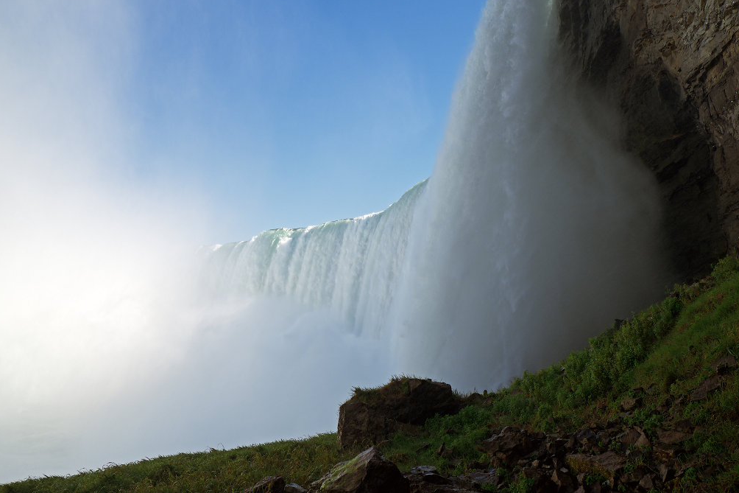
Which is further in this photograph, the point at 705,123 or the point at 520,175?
the point at 520,175

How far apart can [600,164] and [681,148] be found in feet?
9.61

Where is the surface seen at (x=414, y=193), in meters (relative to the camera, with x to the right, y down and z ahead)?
(2.98, -3.55, 29.06)

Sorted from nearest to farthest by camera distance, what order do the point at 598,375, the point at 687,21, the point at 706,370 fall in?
1. the point at 706,370
2. the point at 598,375
3. the point at 687,21

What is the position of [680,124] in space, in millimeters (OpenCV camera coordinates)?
(9182, -3588, 12806)

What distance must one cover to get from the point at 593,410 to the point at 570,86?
13572 millimetres

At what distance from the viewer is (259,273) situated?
1715 inches

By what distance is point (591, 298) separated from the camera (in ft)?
50.7

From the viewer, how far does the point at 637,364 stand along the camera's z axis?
7.56 meters

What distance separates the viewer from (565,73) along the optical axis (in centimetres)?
1675

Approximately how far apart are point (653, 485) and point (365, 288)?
25752mm

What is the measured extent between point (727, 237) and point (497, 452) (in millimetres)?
10079

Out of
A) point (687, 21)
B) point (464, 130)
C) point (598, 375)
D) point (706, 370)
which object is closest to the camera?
point (706, 370)

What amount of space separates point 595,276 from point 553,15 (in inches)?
413

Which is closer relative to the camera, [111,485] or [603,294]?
[111,485]

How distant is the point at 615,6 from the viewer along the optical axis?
14162mm

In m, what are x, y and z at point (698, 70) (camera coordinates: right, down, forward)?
(8.47, -4.54, 11.18)

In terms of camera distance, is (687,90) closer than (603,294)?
Yes

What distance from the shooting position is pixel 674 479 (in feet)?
14.0

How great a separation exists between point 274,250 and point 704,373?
4001 centimetres

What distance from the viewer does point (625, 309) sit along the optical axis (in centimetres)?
1491

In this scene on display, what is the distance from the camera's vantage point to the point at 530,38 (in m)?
17.8

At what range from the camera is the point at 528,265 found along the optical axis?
16.1m
